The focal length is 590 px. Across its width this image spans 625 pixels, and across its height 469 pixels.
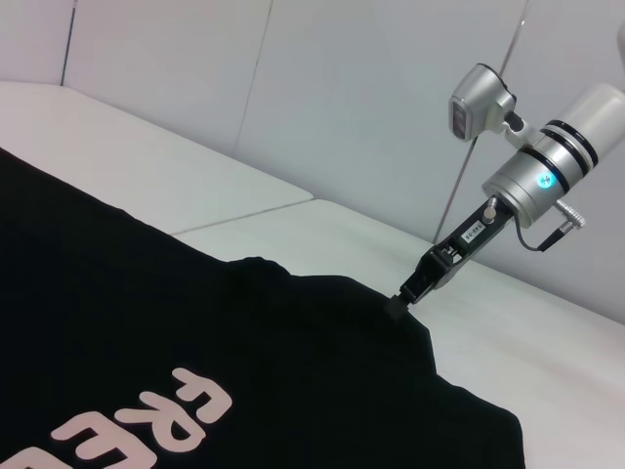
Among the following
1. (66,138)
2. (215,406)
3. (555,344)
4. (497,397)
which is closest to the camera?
(215,406)

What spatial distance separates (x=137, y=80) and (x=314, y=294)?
61.4 centimetres

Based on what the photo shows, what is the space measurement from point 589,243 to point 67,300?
0.640 m

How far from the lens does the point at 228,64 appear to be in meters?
0.921

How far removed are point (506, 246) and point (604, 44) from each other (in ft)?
0.908

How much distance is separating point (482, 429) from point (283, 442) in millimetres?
156

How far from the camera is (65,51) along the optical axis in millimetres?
1022

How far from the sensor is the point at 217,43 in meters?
0.919

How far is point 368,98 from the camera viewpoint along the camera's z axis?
0.844m

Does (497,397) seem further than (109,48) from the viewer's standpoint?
No

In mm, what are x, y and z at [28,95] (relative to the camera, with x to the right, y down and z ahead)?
(-437, -225, 949)

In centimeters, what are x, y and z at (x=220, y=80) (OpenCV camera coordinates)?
(-13.4, -24.5, 93.3)

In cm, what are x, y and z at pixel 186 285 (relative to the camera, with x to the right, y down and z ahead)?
(-10.2, 4.1, 50.8)

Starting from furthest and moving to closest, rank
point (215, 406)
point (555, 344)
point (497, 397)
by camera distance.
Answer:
point (555, 344), point (497, 397), point (215, 406)

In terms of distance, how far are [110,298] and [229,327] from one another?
0.093 meters

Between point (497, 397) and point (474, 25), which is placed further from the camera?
point (474, 25)

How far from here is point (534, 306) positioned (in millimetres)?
739

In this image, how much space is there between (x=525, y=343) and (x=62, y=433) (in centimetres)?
46.6

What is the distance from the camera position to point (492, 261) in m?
0.834

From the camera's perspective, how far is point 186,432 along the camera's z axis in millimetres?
344

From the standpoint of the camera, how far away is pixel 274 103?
0.906 meters

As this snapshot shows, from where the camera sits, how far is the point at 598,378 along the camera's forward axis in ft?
1.927

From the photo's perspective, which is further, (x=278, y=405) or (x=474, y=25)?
(x=474, y=25)
